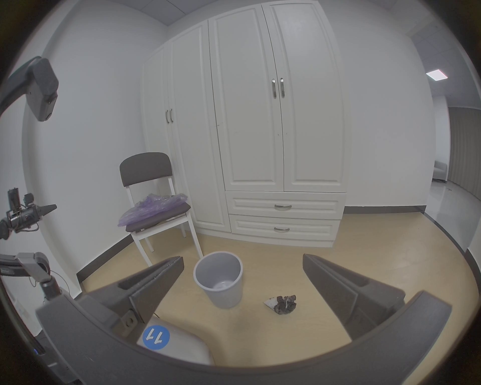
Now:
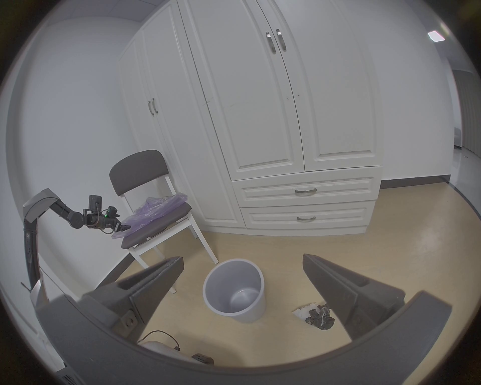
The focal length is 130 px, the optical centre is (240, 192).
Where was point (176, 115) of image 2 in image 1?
[189, 129]
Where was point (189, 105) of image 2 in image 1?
[201, 123]
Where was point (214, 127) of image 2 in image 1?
[219, 146]
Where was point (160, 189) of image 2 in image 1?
[159, 189]
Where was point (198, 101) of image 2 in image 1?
[210, 123]
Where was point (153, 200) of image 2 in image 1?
[155, 197]
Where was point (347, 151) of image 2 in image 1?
[318, 179]
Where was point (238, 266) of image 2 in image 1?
[223, 257]
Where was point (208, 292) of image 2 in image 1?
[197, 274]
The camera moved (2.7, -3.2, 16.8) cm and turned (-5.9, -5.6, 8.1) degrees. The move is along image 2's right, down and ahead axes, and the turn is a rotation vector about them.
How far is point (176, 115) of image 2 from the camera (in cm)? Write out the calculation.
Match in image 1: (189, 129)
Lens distortion: too large to triangulate
Depth ≈ 64.7 cm
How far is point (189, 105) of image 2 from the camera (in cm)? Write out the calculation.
Match in image 1: (201, 123)
Lens distortion: too large to triangulate
Depth ≈ 59.3 cm
